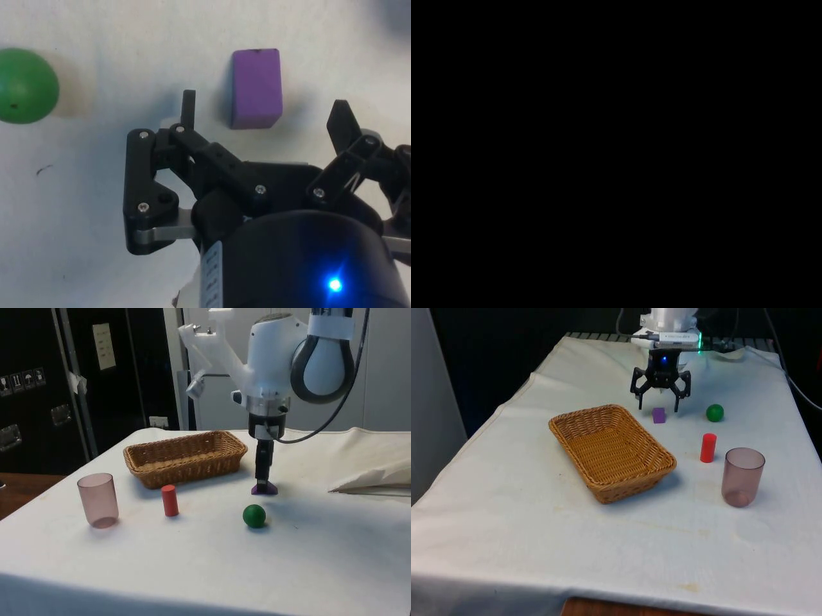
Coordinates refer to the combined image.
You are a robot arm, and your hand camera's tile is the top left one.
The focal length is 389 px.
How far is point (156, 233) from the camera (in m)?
0.144
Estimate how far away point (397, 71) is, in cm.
25.8
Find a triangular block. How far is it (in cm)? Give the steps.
Pixel: (255, 88)
Endpoints: (257, 49), (257, 128)
Span in the image = 128 − 49 = 79 px
True span ≈ 5.2 cm
Depth = focal length × true span / span in the image = 389 × 5.2 / 79 = 25.6 cm
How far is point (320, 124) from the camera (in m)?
0.279
